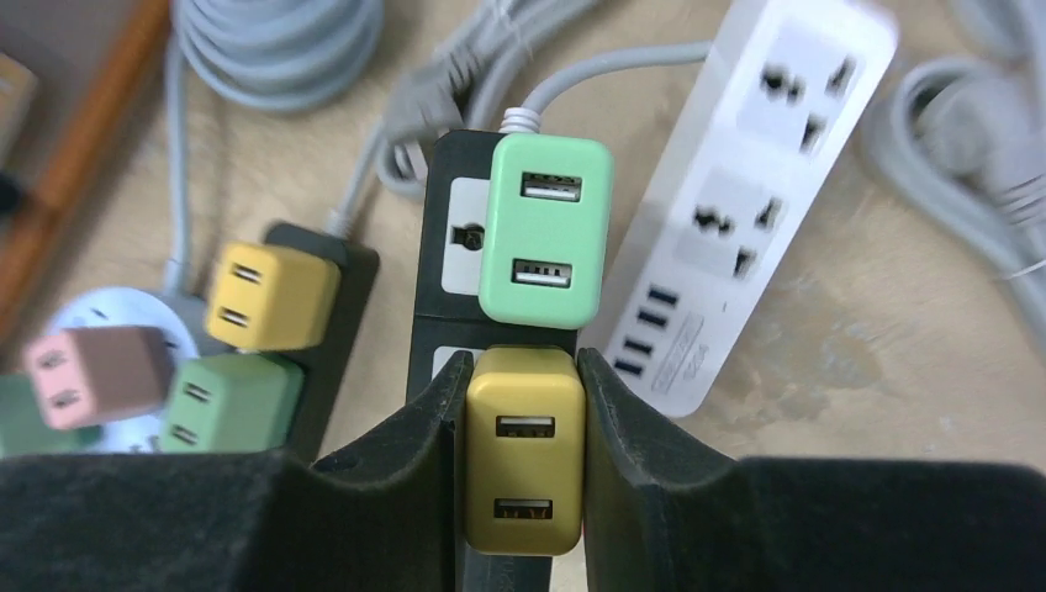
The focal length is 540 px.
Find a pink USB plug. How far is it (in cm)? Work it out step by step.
Pixel: (99, 369)
Edges: (89, 328), (111, 420)
Span in the image = √((111 − 89)² + (420 − 328)²) = 95 px
Actual span ≈ 4.2 cm
Depth = focal length × actual span ÷ span in the image = 540 × 4.2 ÷ 95 = 23.9 cm
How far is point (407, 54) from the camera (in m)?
0.280
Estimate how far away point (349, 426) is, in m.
0.279
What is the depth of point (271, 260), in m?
0.206
